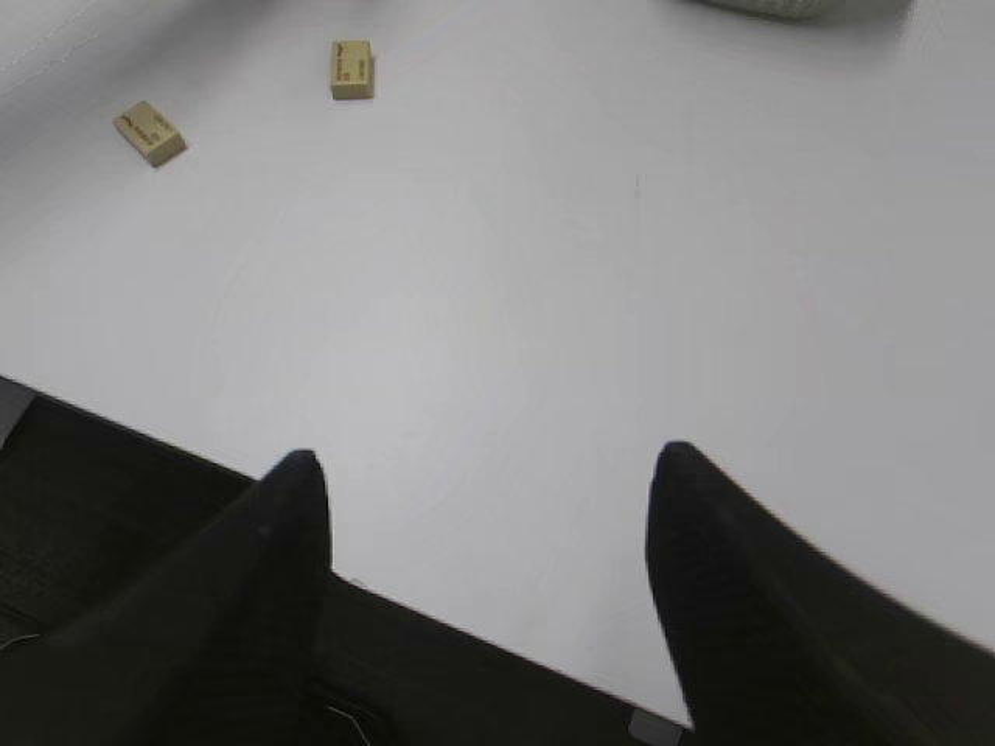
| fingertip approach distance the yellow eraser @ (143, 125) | 317 mm |
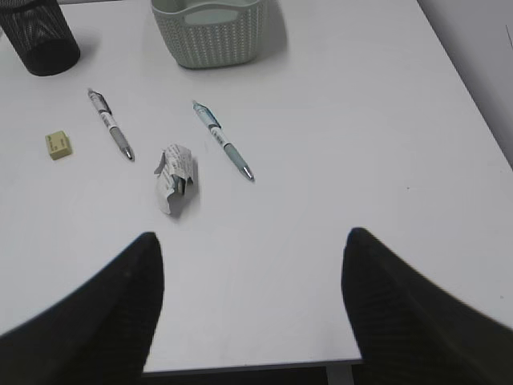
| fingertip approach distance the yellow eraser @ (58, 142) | 339 mm |
